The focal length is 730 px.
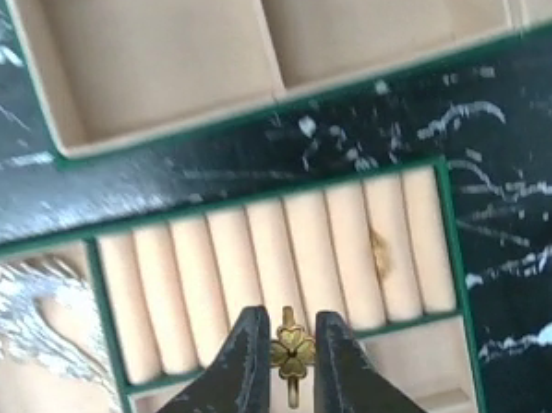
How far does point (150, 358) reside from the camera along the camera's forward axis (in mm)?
296

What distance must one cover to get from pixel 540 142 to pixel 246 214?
0.14 metres

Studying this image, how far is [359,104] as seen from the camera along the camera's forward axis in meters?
0.32

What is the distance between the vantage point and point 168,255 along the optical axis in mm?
295

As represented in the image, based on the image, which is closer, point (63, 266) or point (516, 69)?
point (63, 266)

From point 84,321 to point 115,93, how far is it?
0.10 meters

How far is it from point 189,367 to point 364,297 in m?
0.08

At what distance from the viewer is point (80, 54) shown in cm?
29.7

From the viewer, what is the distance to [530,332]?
1.090 feet

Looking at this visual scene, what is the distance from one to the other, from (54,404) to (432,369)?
0.540ft

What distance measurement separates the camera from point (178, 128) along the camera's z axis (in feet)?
0.81

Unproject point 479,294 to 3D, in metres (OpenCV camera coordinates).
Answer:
(0.093, 0.040, 0.328)

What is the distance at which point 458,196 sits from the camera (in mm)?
323

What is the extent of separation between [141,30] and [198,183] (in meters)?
0.07

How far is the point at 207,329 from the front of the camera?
29.7 cm

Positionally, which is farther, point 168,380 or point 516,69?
point 516,69

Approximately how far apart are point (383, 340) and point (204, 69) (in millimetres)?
137

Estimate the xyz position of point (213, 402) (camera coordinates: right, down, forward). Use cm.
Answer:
(-0.8, 2.6, 9.4)

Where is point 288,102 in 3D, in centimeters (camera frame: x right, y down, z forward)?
(0.5, -3.6, 25.5)

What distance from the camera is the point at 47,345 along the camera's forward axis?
0.30 meters
